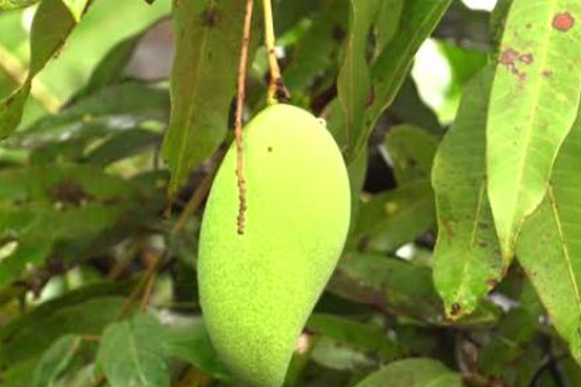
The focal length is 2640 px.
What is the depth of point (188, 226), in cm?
154.7
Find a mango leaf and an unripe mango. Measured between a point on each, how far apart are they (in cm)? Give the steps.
Mango leaf: pixel (575, 251), depth ≈ 118.0 cm
Unripe mango: pixel (272, 243), depth ≈ 109.9 cm
Difference across the image ≈ 13.5 cm
Depth difference = 118.0 - 109.9 = 8.1 cm
Distance = √(difference across the image² + depth difference²) = √(13.5² + 8.1²) = 15.7 cm
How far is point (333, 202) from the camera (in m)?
1.12
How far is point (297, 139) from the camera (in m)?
1.12
